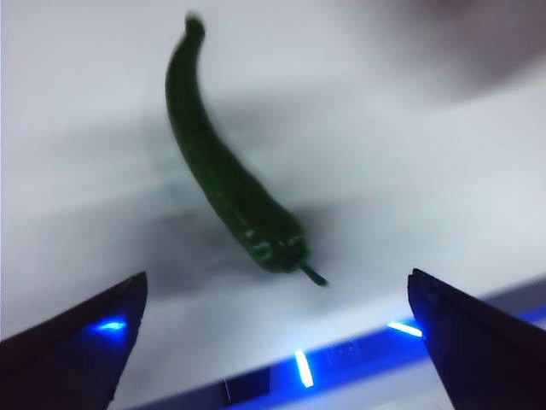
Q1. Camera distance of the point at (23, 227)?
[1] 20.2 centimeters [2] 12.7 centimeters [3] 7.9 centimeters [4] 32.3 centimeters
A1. 1

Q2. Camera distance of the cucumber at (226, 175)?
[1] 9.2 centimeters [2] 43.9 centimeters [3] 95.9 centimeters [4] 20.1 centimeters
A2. 4

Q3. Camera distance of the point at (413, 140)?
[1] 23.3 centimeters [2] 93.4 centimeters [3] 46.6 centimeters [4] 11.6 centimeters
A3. 1

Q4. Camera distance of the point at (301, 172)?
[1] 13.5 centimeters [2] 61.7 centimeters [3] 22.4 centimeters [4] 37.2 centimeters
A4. 3

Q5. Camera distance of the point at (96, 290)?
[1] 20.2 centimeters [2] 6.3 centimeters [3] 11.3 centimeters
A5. 1

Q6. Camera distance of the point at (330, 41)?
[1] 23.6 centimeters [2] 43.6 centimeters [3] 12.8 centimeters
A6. 1

